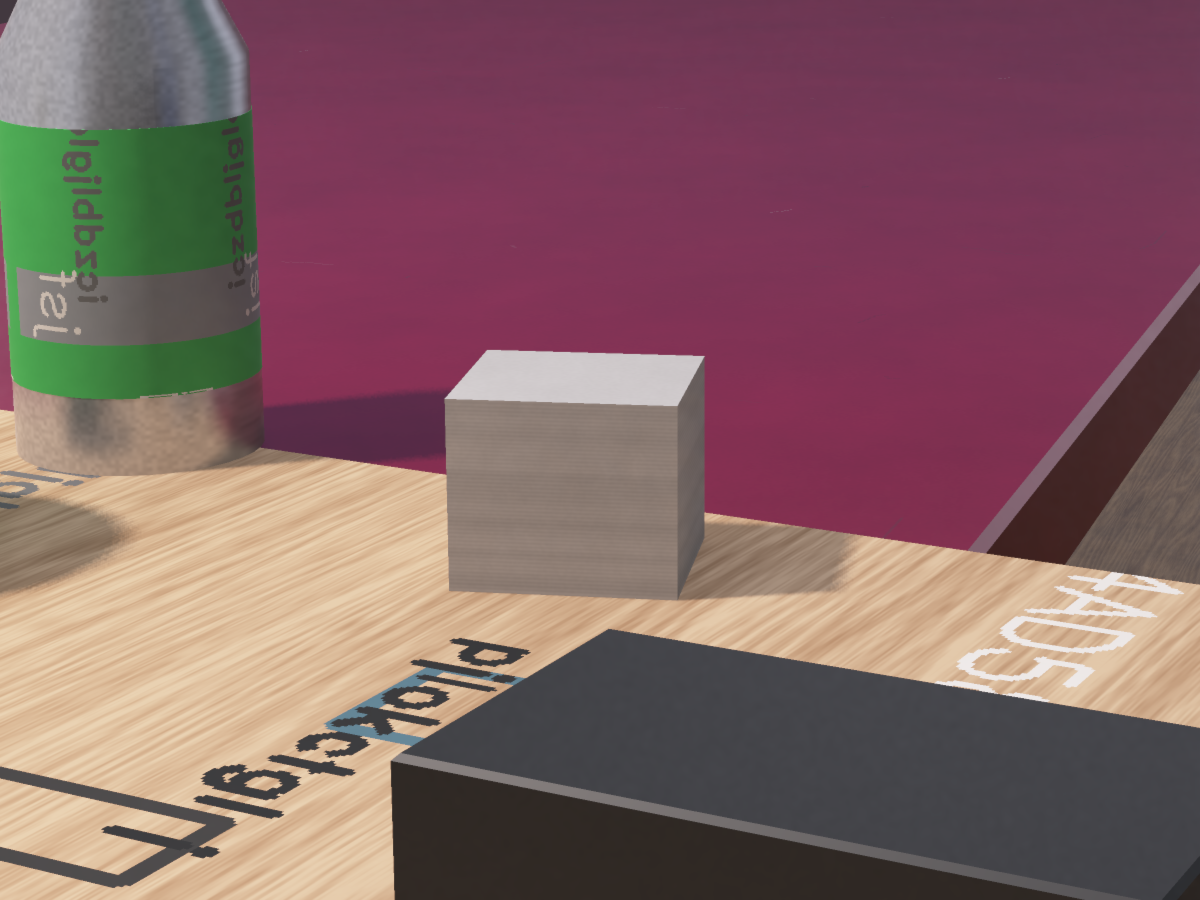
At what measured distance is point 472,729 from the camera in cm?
32.6

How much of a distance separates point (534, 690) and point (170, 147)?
0.722 ft

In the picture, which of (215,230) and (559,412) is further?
(215,230)

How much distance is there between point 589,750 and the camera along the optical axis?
1.048ft

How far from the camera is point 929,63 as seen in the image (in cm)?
112.2

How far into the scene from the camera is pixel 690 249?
76.1 centimetres

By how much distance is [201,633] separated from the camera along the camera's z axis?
0.452 m

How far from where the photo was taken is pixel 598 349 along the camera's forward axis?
64.9 cm

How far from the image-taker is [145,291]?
0.534 m

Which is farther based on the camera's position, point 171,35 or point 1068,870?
point 171,35

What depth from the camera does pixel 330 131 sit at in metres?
0.965

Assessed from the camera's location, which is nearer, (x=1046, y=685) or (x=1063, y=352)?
(x=1046, y=685)

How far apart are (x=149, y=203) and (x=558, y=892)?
0.250 metres

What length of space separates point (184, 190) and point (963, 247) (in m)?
0.287

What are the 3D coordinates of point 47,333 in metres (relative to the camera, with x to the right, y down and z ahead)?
(-0.104, -0.022, 0.539)

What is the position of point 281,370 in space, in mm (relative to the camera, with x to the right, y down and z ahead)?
(-70, -18, 631)

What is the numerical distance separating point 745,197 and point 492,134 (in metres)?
0.147
